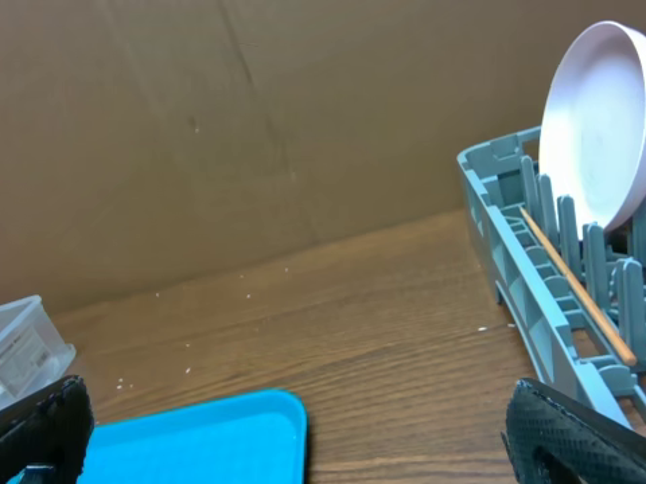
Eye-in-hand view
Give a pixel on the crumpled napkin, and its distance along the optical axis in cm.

can't see any crumpled napkin

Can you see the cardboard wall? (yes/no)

yes

